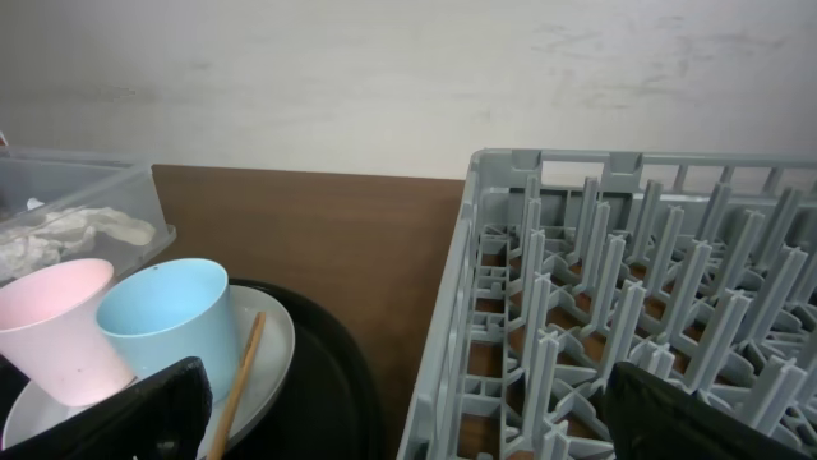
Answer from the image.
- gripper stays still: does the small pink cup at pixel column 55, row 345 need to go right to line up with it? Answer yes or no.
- Yes
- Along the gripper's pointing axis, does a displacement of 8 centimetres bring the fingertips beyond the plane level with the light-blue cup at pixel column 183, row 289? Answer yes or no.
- No
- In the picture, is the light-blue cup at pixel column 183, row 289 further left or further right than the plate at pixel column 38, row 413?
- Right
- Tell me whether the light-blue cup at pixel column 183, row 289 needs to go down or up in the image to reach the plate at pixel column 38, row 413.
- Down
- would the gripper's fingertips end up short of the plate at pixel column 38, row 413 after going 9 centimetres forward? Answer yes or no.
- Yes
